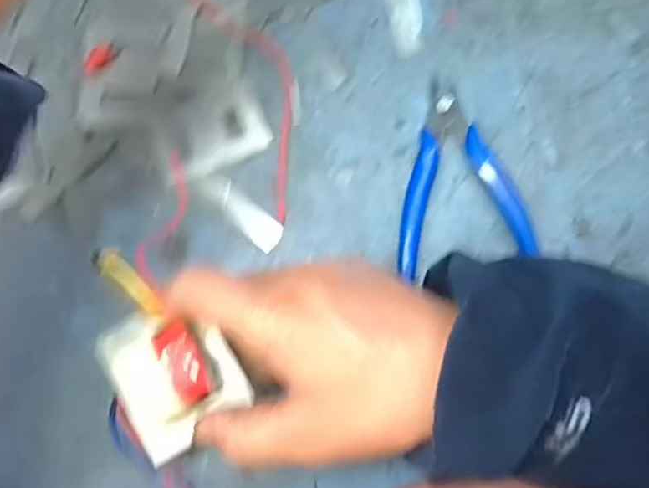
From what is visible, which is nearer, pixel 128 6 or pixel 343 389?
pixel 343 389

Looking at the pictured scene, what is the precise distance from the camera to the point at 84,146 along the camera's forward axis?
14.88 inches

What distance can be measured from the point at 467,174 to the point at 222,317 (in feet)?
0.554

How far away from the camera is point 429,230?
14.09 inches

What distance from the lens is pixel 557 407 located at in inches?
9.94

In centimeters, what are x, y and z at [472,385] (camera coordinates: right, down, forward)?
(6.0, 5.7, 24.9)

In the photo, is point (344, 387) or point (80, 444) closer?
point (344, 387)

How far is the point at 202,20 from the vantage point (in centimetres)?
37.6

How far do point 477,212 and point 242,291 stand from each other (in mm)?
155

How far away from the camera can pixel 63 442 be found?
35.7cm

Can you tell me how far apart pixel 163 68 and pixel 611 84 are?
10.73 inches

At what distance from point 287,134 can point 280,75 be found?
37mm

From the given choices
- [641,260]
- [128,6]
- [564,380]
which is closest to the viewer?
[564,380]

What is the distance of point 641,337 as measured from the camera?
0.865 ft

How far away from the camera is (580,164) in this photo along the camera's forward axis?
35.5cm

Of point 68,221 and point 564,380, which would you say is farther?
point 68,221

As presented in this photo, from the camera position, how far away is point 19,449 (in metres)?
0.359

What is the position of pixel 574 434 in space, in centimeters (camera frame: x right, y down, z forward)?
(10.6, 8.0, 25.8)

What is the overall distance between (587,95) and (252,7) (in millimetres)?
211

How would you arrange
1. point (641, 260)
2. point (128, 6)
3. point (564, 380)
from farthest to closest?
point (128, 6), point (641, 260), point (564, 380)

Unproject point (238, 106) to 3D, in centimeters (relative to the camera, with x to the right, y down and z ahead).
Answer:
(-5.0, -8.3, 36.9)

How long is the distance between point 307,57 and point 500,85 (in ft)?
0.389

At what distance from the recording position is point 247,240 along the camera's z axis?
0.365m
